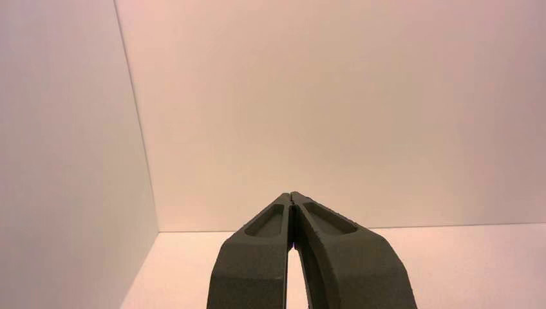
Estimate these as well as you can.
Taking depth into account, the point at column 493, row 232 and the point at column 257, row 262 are 0.85 metres apart.
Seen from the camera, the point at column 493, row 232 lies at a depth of 0.70 metres.
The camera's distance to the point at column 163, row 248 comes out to 0.66 metres.
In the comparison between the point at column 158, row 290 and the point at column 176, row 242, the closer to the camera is the point at column 158, row 290.
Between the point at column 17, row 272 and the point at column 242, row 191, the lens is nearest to the point at column 17, row 272.
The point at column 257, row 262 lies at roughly 0.07 metres from the camera.
